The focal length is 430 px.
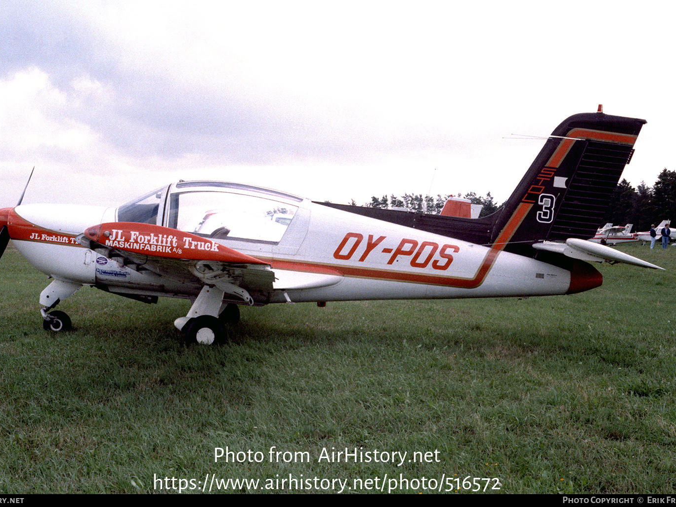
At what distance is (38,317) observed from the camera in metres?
6.77

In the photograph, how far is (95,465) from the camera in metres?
2.79

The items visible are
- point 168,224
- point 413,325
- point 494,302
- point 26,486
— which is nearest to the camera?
point 26,486

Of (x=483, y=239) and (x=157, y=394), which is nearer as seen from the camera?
(x=157, y=394)

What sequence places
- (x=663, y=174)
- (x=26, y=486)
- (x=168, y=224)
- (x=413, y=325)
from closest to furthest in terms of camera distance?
1. (x=26, y=486)
2. (x=168, y=224)
3. (x=413, y=325)
4. (x=663, y=174)

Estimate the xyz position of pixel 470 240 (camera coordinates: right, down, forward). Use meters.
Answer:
(1.88, -0.19, 6.19)

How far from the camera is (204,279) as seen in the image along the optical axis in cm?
500

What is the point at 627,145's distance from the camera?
5.88m

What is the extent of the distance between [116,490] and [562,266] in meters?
5.76

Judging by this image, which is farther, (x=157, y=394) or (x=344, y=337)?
(x=344, y=337)

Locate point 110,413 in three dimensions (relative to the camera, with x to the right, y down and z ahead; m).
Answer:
(-1.87, 1.31, 3.49)

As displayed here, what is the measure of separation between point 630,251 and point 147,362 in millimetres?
25883

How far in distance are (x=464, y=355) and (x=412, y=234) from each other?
175 cm

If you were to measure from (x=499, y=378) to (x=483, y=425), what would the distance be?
118cm

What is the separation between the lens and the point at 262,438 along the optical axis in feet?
10.4

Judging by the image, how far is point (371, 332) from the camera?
6.45m

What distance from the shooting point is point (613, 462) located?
290cm

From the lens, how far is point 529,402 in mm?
3830

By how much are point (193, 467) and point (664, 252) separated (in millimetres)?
25761

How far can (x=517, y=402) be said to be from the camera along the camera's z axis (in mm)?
3819

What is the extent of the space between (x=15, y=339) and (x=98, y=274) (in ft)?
4.30

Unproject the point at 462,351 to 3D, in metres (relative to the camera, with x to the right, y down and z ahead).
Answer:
(1.55, 1.22, 5.43)

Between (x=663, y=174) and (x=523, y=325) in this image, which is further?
(x=663, y=174)
